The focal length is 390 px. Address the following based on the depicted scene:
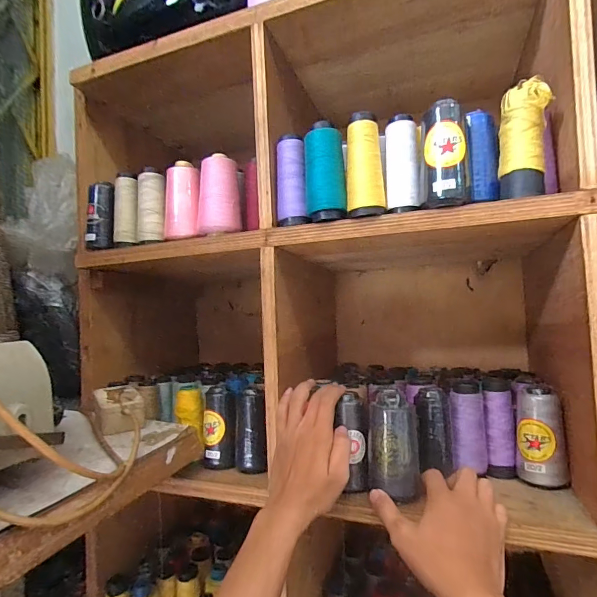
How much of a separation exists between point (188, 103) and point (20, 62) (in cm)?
51.3

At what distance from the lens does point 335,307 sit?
0.772m

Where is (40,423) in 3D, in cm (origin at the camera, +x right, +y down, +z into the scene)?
(-26.1, 12.6, 39.0)

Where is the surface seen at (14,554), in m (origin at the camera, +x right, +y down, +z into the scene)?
(-0.224, 0.202, 0.301)

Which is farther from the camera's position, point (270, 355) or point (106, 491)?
point (270, 355)

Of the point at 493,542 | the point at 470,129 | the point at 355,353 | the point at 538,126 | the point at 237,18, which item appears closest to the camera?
the point at 493,542

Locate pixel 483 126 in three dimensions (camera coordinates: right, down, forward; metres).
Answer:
(0.208, -0.194, 0.441)

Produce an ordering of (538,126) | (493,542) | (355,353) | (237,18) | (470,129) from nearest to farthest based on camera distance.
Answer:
(493,542) < (538,126) < (470,129) < (237,18) < (355,353)

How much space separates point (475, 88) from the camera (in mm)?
648

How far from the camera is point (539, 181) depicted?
40.4cm

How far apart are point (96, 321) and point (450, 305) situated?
0.621 meters

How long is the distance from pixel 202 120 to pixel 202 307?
39.5 centimetres

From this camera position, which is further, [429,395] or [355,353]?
[355,353]

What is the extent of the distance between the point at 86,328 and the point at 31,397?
0.835 feet

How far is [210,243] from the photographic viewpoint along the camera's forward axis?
51.7 centimetres

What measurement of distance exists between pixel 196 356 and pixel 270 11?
0.661m

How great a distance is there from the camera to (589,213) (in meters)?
0.367

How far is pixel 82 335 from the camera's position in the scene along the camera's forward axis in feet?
2.045

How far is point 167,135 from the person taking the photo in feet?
2.506

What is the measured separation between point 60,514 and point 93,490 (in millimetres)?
37

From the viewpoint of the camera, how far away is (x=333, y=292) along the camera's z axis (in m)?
0.768

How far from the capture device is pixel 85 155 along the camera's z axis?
0.651 metres

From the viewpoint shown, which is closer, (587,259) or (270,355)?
(587,259)
